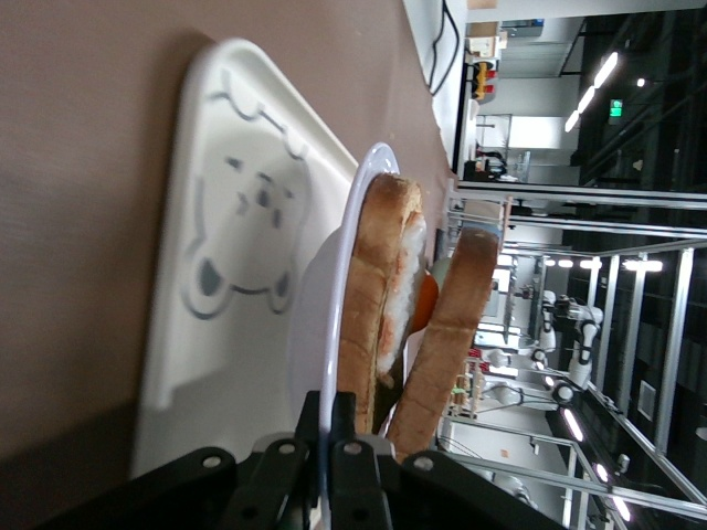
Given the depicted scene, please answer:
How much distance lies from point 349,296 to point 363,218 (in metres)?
0.034

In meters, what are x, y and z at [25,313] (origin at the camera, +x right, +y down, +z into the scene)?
(-0.082, 0.011, 0.106)

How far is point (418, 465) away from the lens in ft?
0.361

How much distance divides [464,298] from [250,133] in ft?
0.403

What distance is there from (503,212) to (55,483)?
1215 millimetres

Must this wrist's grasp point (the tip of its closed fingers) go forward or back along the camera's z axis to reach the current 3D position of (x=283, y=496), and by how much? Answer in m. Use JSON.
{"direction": "back", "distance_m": 0.070}

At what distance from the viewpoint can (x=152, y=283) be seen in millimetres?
147

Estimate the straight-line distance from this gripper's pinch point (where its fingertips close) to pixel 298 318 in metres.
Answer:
0.047

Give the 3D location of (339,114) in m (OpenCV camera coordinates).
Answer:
(-0.013, -0.113, 0.311)

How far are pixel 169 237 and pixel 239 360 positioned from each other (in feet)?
0.256

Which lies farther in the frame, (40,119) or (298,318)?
(298,318)

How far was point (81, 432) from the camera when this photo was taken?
125 mm

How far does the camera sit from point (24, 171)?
0.335ft

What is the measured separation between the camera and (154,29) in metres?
0.136

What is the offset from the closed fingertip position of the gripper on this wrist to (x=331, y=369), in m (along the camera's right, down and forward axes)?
(0.002, -0.029, -0.023)

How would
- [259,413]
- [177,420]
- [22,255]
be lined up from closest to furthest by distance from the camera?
[22,255] → [177,420] → [259,413]

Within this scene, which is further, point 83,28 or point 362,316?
point 362,316

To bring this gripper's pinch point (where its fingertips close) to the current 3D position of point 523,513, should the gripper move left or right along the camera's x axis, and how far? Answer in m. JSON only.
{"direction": "right", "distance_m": 0.047}

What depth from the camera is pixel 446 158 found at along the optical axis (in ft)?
3.750

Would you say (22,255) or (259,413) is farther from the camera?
(259,413)

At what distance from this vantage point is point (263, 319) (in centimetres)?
22.5

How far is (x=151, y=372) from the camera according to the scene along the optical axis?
0.147m

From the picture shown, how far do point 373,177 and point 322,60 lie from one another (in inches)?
4.83

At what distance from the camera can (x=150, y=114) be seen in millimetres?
138

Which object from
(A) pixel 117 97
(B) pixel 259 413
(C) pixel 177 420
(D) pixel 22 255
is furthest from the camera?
(B) pixel 259 413

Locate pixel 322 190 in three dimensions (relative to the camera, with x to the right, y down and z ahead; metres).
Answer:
(-0.023, -0.053, 0.285)

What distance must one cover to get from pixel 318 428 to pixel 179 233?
84 millimetres
